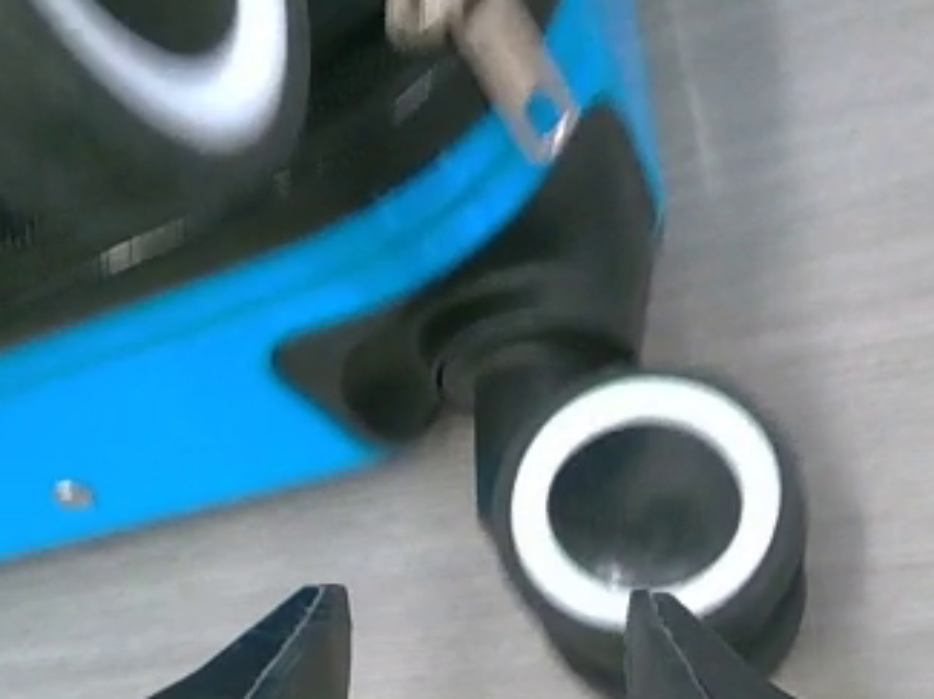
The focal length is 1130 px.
> In a horizontally flipped print of this photo, which half, left or right, should you tell a friend to check for the luggage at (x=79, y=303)? Answer in JSON.
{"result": "right"}
> To drag the luggage toward the centre of the photo, which way should it be pulled, right or left? Answer in JSON.
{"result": "right"}
> If this picture were rotated 90 degrees clockwise, which of the black wheel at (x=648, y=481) or the luggage would be further left? Answer in JSON.
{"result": "the black wheel"}
> Which side edge of the image, right or left, would the black wheel reach if pushed sideways along the longest route out? Answer in JSON.
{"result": "left"}
> Which half, top or bottom, does the black wheel occupy after the frame is given a three-quarter turn anticlockwise? Answer in JSON.
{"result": "bottom"}
> Pulling a blind down over this picture from the top, which disappears first: the black wheel or the luggage? Answer in JSON.
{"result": "the luggage"}
